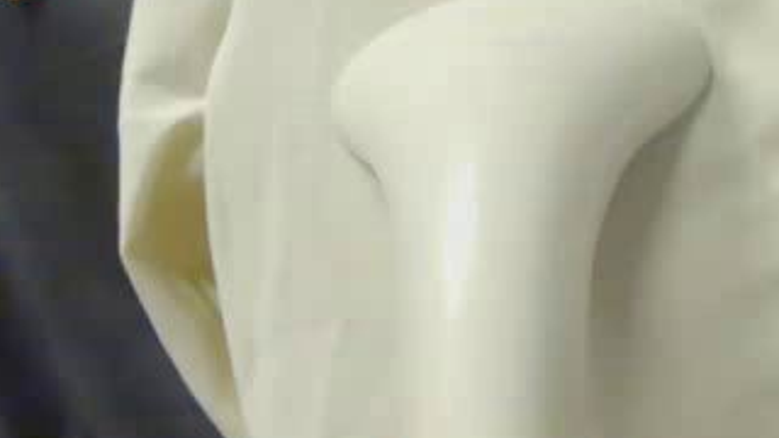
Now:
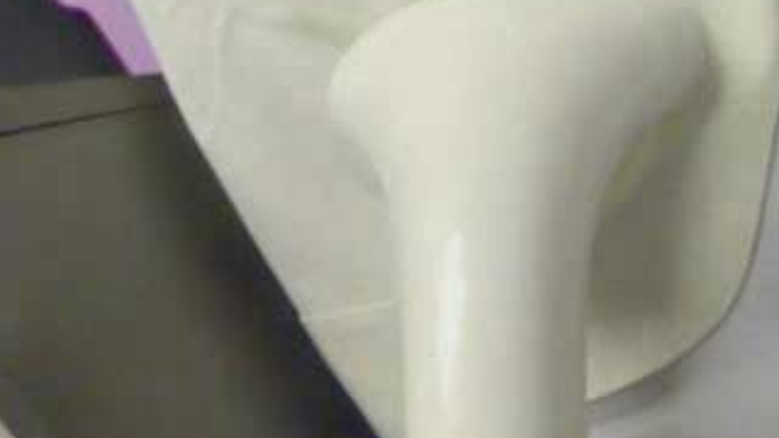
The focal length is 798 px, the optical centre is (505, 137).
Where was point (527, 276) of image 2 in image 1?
moved
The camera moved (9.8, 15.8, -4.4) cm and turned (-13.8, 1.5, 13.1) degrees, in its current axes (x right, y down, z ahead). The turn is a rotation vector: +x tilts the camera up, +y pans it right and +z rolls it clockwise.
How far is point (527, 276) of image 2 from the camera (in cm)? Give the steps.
Match in image 1: it moved, so can't triangulate
Estimated depth ≈ 13.4 cm
